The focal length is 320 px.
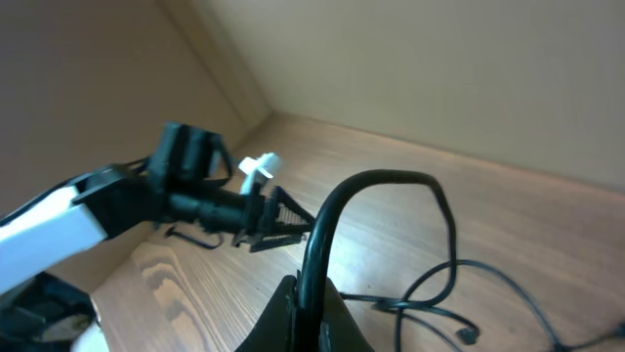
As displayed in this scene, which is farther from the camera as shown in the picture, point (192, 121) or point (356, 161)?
point (192, 121)

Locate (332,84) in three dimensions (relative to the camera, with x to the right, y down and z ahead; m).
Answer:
(0.057, -0.225, 0.785)

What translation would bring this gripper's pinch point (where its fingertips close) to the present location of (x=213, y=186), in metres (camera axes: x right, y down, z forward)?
(-0.124, -0.021, 0.315)

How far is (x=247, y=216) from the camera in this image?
0.380 metres

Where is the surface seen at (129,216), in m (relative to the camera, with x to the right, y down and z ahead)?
(-0.193, 0.044, 0.338)

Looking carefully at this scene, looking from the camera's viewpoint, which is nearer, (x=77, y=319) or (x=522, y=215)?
(x=522, y=215)

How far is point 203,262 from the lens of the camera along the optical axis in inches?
30.54

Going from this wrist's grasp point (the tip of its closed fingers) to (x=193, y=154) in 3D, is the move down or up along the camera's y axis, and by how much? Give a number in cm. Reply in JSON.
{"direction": "up", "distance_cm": 6.1}

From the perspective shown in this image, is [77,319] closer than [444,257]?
No

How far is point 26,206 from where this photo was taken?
0.311 meters

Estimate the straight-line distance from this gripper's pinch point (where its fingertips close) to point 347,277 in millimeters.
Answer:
528

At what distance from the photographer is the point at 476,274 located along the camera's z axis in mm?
504

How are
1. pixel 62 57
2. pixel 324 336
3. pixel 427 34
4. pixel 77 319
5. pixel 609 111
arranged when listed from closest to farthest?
pixel 324 336 < pixel 609 111 < pixel 427 34 < pixel 62 57 < pixel 77 319

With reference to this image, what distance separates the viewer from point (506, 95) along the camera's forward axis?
49.9 centimetres

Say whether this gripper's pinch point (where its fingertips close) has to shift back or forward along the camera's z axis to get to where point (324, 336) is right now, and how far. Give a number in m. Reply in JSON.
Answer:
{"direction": "back", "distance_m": 0.034}

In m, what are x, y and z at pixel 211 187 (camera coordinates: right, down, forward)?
(-0.125, 0.015, 0.404)

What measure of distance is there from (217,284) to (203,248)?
12.9 cm

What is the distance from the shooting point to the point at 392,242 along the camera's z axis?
0.602 m

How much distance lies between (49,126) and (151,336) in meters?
0.536

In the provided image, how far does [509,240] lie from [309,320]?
0.556 m

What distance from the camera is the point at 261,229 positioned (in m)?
0.382

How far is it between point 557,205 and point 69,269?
1.117 m

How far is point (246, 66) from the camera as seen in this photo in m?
1.009

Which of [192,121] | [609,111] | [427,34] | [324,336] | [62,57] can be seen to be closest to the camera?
[324,336]

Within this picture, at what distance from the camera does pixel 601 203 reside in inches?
19.46

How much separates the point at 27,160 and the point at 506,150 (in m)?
1.021

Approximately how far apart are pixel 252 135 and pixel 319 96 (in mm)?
320
